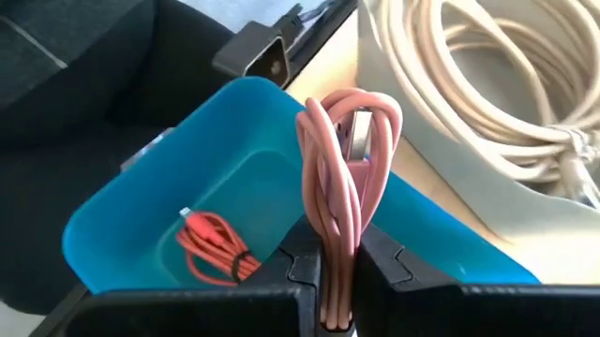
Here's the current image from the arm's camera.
Say how far the spot at (434, 41) is from the spot at (329, 80). Answer in cm. 9.6 centimeters.
Measure the straight-line distance from the spot at (471, 109) to the white bin @ (459, 167). Answer in cm. 3.9 centimeters.
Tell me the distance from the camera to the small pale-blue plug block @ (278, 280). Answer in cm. This image doesn't seem to have a small pale-blue plug block in it.
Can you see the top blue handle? No.
